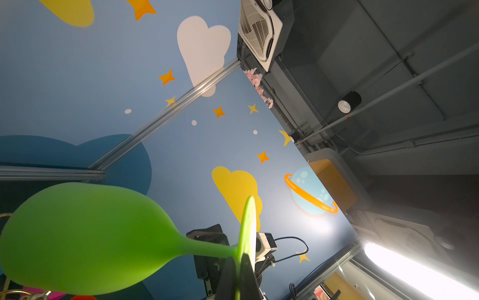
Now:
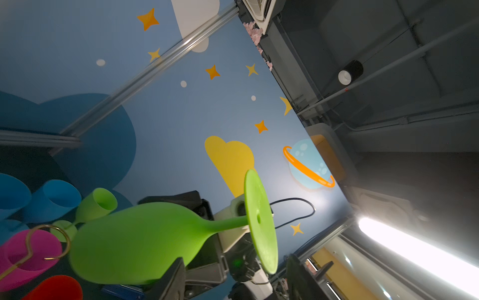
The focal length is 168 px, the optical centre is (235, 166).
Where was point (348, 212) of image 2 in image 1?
[354, 239]
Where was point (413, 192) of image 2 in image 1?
[431, 217]
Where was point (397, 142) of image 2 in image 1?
[406, 166]
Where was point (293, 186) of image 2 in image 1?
[296, 212]
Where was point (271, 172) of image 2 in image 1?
[274, 199]
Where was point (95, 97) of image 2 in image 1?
[121, 137]
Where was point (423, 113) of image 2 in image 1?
[428, 136]
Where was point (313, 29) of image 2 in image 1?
[312, 64]
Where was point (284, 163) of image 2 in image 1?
[286, 190]
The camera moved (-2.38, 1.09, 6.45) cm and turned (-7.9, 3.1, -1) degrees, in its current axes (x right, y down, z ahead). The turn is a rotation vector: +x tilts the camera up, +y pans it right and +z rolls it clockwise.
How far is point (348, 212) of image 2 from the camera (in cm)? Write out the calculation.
Same point in image 1: (354, 239)
Lens distortion: small, but non-square pixels can throw off triangulation
Depth ≈ 83.4 cm
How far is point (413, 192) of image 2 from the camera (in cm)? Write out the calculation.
Same point in image 1: (431, 217)
Lens distortion: small
With the camera's turn undone = (431, 217) rotated by (7.9, -3.1, 1) degrees = (405, 193)
Parallax in x = 405 − 413 = -8 px, too small to triangulate
Depth ≈ 210.0 cm
